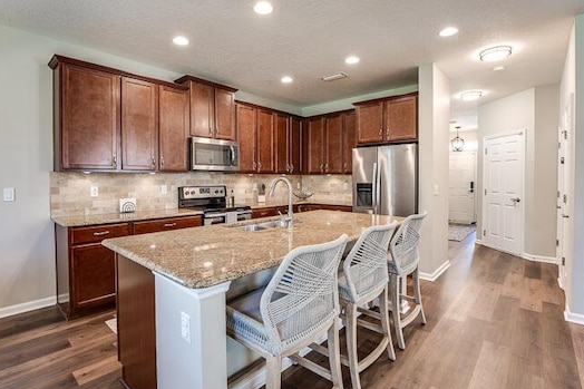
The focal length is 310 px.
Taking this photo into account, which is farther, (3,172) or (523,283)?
(523,283)

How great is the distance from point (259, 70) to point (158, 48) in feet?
4.17

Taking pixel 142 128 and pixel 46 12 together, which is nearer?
pixel 46 12

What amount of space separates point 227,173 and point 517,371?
3.90 meters

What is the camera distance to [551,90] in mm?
4796

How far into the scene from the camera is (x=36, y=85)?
9.73 ft

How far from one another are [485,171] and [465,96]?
1.65m

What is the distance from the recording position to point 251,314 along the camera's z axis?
62.3 inches

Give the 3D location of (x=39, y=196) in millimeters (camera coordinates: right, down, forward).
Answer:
(-2568, 20, 3026)

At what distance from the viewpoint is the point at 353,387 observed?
74.9 inches

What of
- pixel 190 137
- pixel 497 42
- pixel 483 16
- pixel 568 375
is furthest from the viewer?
pixel 190 137

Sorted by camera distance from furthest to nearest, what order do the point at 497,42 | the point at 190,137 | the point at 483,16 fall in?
the point at 190,137
the point at 497,42
the point at 483,16

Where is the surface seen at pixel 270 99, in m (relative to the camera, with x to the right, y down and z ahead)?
(-0.41, -1.75, 5.59)

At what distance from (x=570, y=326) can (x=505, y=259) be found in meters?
2.51

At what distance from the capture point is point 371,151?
4466 mm

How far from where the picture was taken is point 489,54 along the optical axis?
11.3 ft

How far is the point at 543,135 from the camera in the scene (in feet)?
16.1

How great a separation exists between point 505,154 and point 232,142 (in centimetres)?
472

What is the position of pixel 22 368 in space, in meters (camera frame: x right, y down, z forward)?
(-1.87, 1.20, 2.11)

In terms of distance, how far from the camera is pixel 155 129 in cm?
359

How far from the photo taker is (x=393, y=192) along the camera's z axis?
4.22 metres

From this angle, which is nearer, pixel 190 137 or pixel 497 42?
pixel 497 42

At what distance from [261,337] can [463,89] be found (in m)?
5.07
